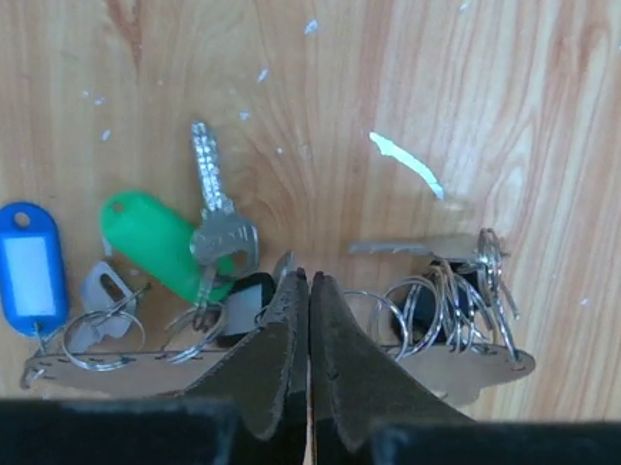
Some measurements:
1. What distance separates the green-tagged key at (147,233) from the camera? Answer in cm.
20.3 centimetres
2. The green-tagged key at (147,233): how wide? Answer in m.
0.022 metres
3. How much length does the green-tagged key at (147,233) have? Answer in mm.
40 millimetres
